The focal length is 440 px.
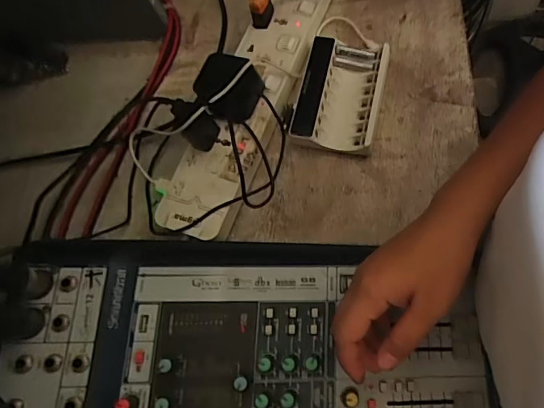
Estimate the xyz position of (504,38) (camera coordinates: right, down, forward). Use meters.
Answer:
(0.720, -0.515, 1.246)

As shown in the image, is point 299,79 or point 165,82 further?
point 165,82

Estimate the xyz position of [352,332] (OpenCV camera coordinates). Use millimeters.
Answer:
(53, 82, 281)

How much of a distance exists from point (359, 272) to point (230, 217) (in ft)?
0.594

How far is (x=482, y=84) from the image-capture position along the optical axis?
125.1cm

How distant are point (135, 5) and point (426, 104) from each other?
325 mm

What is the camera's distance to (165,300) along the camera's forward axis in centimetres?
37.0

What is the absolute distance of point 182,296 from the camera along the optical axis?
37.0cm

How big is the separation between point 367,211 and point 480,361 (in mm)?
169

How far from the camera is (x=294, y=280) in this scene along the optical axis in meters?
0.365

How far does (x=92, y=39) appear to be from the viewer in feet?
1.836

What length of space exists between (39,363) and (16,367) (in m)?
0.014

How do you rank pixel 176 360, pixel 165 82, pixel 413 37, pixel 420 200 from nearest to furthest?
1. pixel 176 360
2. pixel 420 200
3. pixel 413 37
4. pixel 165 82

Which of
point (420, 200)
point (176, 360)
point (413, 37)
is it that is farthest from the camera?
point (413, 37)

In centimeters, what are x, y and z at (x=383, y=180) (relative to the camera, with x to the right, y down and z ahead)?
(11.4, -2.4, 43.3)

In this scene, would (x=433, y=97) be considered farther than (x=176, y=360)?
Yes

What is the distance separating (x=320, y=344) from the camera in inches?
13.63

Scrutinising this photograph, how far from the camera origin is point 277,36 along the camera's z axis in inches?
18.80

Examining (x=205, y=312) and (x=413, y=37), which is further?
(x=413, y=37)

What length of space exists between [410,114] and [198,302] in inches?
10.85

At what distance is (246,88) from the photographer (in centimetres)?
42.8

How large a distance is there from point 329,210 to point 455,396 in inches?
7.89

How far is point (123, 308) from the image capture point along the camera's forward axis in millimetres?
369
